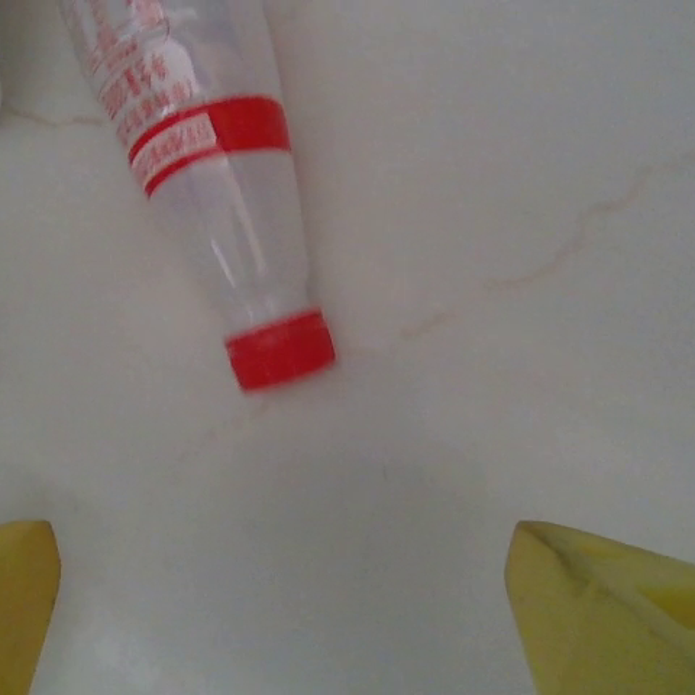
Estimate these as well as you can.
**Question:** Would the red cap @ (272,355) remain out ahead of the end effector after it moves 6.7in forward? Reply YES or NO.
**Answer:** NO

